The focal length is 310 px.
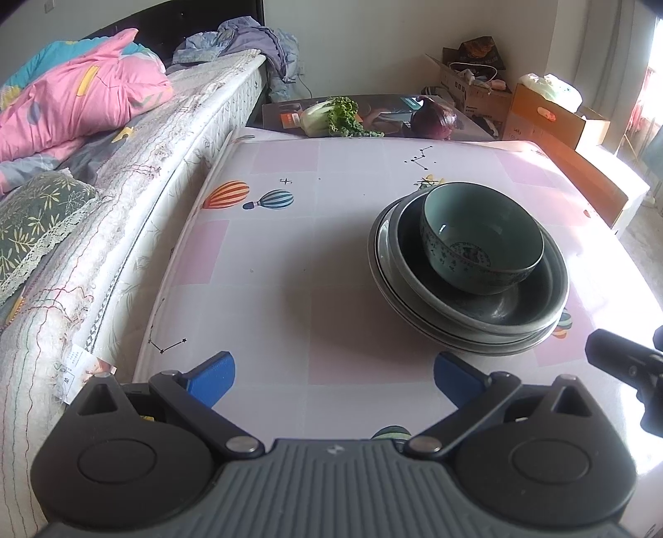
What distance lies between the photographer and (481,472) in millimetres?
48

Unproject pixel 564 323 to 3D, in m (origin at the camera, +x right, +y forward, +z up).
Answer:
(0.239, 0.253, -0.041)

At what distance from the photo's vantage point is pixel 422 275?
25.1cm

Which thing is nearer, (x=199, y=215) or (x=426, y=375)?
(x=426, y=375)

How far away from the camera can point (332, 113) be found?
1.735 feet

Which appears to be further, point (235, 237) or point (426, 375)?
point (235, 237)

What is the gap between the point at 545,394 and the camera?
7.3 centimetres

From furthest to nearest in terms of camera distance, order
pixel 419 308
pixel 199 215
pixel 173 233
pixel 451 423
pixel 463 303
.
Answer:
pixel 173 233 → pixel 199 215 → pixel 463 303 → pixel 419 308 → pixel 451 423

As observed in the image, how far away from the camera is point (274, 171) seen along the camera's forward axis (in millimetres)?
418

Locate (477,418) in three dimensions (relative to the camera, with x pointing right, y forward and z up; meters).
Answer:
(0.037, 0.067, -0.034)

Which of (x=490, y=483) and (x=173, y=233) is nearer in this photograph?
(x=490, y=483)

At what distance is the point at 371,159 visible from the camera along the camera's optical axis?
1.419ft

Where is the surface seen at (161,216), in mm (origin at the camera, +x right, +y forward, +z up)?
(-279, 439, 109)

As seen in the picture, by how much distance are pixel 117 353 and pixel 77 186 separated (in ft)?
0.746

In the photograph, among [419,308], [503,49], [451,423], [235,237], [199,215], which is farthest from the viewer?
[503,49]

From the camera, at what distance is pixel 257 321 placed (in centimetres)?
26.4

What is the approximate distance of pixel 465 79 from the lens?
4.079 feet

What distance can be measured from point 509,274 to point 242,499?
0.738 feet

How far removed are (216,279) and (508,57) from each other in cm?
179.7

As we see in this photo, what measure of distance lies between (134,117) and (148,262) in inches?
16.82

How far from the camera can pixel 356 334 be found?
25.6cm

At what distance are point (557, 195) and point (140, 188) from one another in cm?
63.8

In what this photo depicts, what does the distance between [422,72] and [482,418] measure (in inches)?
77.74
